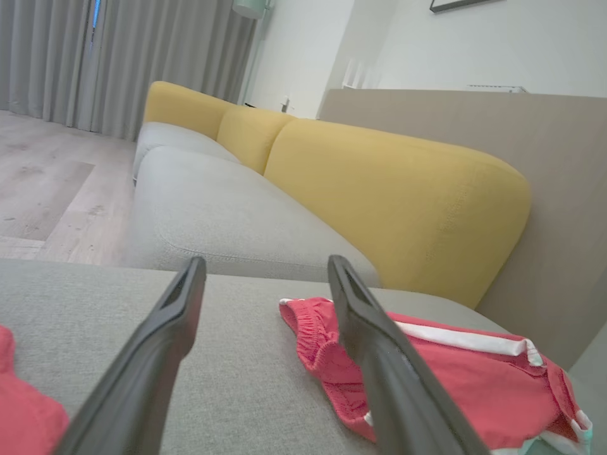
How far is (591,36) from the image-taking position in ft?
3.528

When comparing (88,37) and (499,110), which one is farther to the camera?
(88,37)

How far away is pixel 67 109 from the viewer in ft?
8.949

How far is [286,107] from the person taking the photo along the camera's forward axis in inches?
89.97

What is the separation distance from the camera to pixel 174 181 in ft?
2.722

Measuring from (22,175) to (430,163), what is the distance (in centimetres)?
176.9

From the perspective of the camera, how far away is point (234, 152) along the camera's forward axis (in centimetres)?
209.9

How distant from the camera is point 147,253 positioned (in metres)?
0.540

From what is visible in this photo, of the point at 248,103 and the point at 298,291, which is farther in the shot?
the point at 248,103

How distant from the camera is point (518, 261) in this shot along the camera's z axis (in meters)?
0.882

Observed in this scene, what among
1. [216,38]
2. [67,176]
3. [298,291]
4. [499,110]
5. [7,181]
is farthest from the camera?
[216,38]

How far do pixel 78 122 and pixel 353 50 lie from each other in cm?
265.4

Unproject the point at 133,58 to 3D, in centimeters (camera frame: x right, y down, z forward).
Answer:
(-164.3, -165.6, 286.4)

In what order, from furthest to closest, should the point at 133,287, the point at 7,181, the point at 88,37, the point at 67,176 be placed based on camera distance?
the point at 88,37 > the point at 67,176 > the point at 7,181 > the point at 133,287

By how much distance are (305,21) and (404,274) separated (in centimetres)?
216.7

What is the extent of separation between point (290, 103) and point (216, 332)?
7.208ft

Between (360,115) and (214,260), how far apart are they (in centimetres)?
127.0

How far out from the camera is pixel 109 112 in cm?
291.5

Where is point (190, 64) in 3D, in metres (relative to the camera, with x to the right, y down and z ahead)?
(-1.160, -1.682, 3.107)

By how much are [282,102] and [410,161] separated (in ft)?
5.712

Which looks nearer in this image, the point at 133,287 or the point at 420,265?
the point at 133,287

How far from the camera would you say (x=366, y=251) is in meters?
0.899

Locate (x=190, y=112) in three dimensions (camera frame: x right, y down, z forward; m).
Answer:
(-0.922, -0.943, 2.479)
